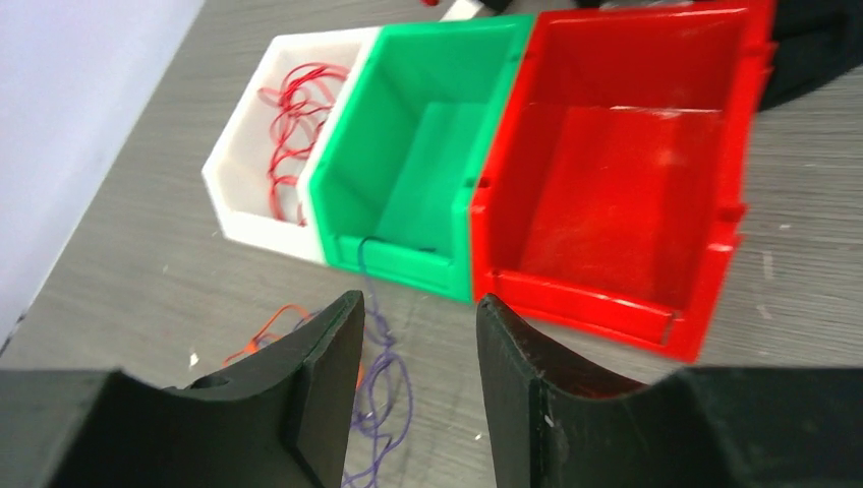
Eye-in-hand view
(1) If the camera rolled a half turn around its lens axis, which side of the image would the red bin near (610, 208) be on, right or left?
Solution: left
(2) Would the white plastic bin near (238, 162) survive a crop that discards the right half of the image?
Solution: yes
